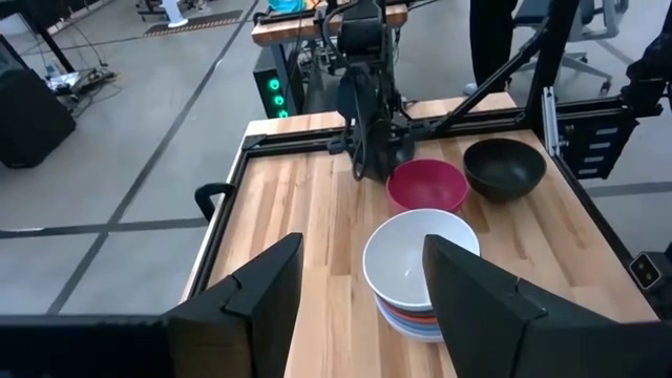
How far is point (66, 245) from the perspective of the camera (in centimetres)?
208.4

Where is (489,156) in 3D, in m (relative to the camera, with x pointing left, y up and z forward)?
(-0.319, 0.074, 0.714)

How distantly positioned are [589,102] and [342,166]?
0.642 meters

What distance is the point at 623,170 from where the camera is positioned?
1.829 metres

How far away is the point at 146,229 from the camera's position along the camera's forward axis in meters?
2.079

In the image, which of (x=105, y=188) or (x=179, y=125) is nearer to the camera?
(x=105, y=188)

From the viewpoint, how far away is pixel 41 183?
2.640 m

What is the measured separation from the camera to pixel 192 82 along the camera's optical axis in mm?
3613

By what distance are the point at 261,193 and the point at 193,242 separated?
1.310m

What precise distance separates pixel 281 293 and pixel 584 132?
3.263ft

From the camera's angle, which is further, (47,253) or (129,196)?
(129,196)

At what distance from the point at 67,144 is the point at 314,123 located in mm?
3144

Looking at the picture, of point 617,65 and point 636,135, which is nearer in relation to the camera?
point 636,135

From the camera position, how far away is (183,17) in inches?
209.11

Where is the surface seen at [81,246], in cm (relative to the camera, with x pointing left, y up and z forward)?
(156.9, -33.2, 205.6)

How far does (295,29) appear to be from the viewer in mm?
1702

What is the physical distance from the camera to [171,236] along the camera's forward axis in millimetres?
1995
